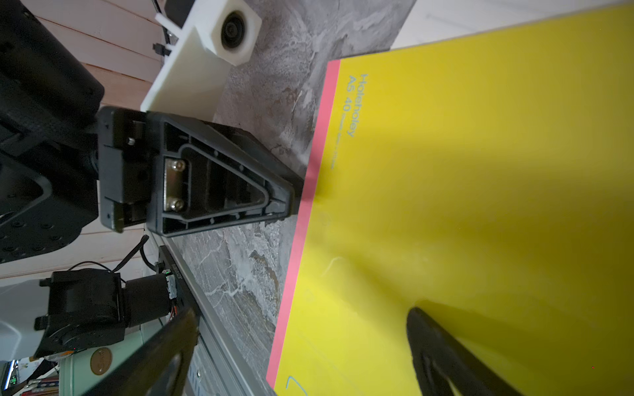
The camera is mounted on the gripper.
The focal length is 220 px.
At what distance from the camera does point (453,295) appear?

about 90 millimetres

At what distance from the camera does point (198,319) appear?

about 304 millimetres

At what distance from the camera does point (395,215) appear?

about 107 millimetres

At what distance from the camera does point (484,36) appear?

about 81 millimetres

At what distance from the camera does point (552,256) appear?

about 70 millimetres

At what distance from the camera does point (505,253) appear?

about 78 millimetres

